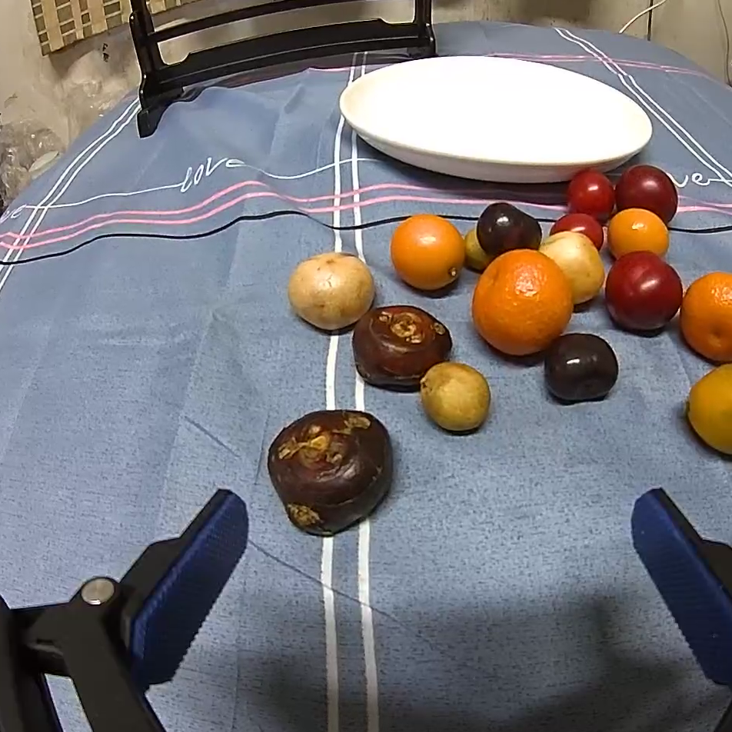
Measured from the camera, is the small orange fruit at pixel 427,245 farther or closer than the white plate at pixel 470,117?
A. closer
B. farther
A. closer
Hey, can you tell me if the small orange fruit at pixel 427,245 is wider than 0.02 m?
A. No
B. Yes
B. Yes
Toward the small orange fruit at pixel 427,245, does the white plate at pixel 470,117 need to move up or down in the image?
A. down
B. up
A. down
